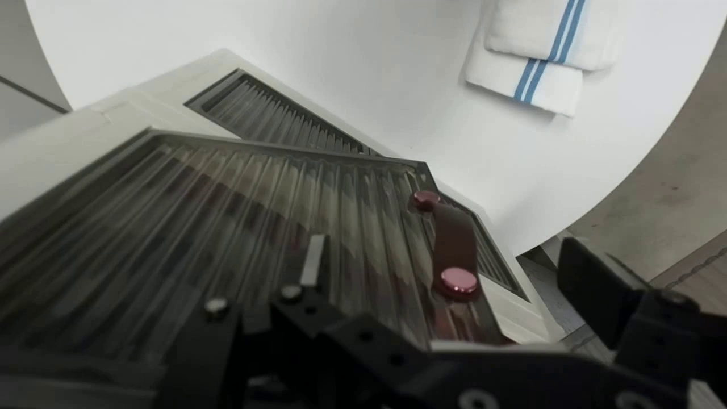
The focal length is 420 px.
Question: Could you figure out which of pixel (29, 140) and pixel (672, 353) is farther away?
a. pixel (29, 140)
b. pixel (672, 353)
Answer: a.

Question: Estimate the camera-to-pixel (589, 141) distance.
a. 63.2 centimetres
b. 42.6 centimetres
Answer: a.

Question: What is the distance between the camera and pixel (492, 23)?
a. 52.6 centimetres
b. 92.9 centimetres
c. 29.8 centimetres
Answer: a.

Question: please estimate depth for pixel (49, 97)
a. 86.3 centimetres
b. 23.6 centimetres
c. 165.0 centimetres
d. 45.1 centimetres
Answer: a.

